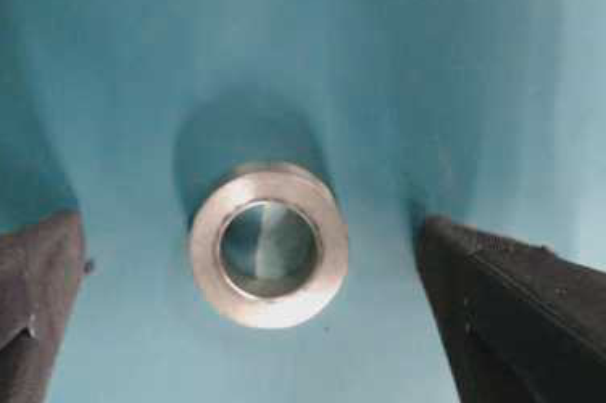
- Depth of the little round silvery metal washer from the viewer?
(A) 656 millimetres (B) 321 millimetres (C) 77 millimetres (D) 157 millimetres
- (D) 157 millimetres
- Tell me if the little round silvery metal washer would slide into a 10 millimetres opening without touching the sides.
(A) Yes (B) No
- (B) No
